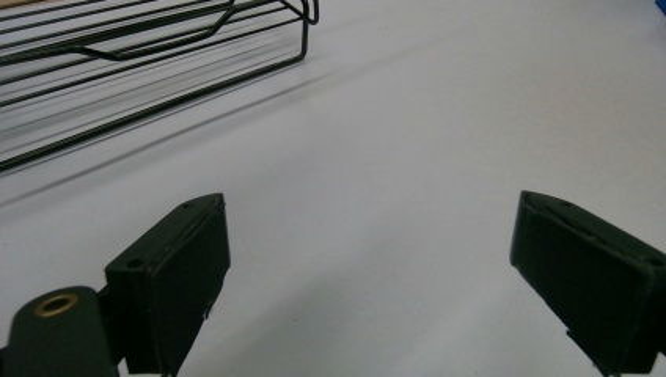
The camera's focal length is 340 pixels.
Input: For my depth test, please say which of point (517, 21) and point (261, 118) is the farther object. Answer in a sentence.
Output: Point (517, 21) is more distant.
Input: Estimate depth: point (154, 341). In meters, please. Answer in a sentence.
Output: That's 0.063 m.
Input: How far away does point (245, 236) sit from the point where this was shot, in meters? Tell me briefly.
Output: Estimated at 0.161 m.
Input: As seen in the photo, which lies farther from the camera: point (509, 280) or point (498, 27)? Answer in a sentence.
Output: That would be point (498, 27).
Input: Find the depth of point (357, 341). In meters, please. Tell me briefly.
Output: Depth: 0.134 m.
